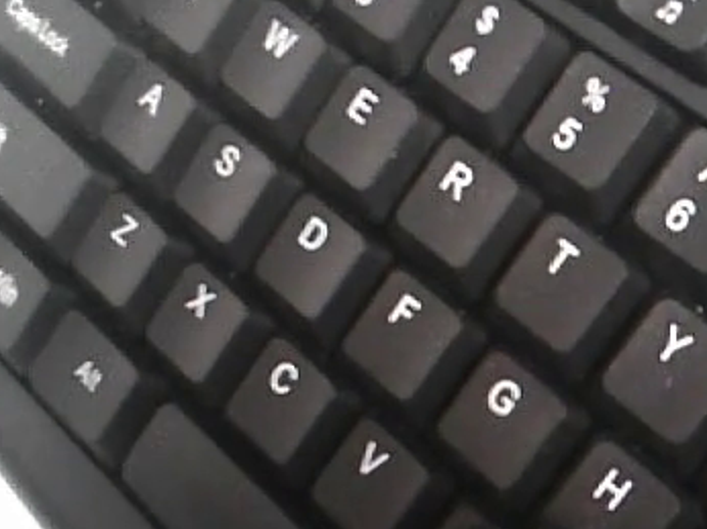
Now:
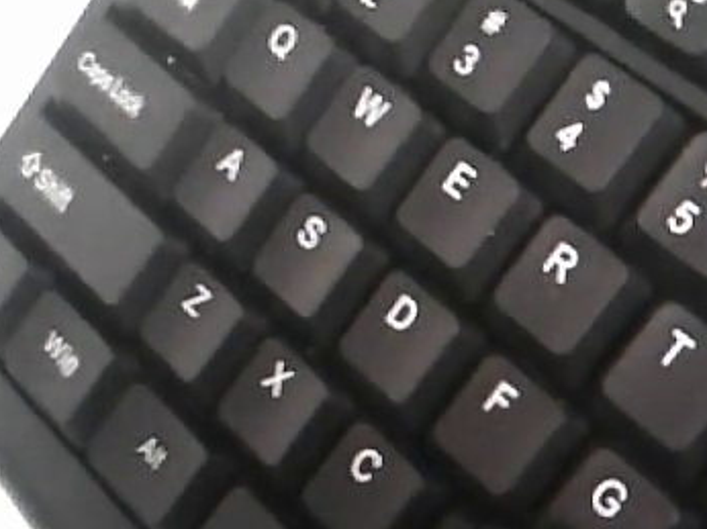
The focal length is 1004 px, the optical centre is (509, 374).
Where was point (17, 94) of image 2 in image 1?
out of view
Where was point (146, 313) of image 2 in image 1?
[77, 245]
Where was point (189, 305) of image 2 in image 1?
[118, 236]
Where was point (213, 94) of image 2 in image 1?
[135, 33]
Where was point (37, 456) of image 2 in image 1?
out of view
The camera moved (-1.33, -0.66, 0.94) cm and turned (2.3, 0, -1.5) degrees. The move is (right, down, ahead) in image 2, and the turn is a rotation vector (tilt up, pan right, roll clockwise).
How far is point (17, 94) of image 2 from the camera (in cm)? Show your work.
In image 1: out of view, so can't triangulate
Estimated depth: about 18.9 cm
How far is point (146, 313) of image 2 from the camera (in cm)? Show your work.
In image 1: (77, 245)
Lens distortion: small
Corrected for the turn = (77, 245) rotated by (-2.3, 0, 1.5) degrees = (82, 275)
Disparity in x = 82 - 146 = -64 px
Pixels from centre = 82 - 509 = -427 px
Depth = (focal length * move right - pixels from centre * move ahead) / disparity = (1004 * (-1.33) - (-427) * 0.94) / (-64) = (-1335.32 - (-401.38)) / (-64) = -933.94 / (-64) = 14.6 cm
